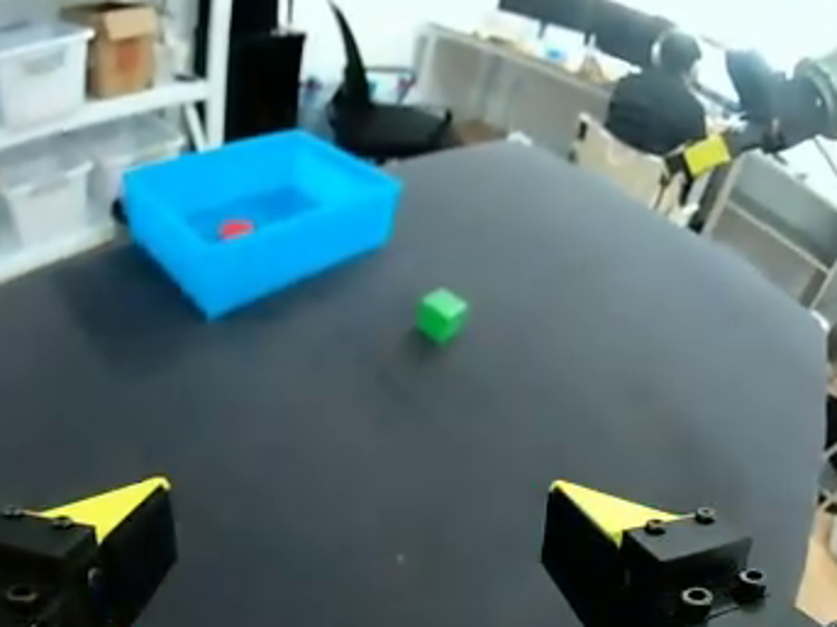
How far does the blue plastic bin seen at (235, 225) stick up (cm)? Its top is 7 cm up.
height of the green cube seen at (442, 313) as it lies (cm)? It's 3 cm tall.
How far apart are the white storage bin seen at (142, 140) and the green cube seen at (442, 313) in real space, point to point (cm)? The distance is about 147 cm.
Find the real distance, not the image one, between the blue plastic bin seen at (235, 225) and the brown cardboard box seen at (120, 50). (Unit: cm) I'd say 112 cm.
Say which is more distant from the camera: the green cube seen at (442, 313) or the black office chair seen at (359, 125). Probably the black office chair.
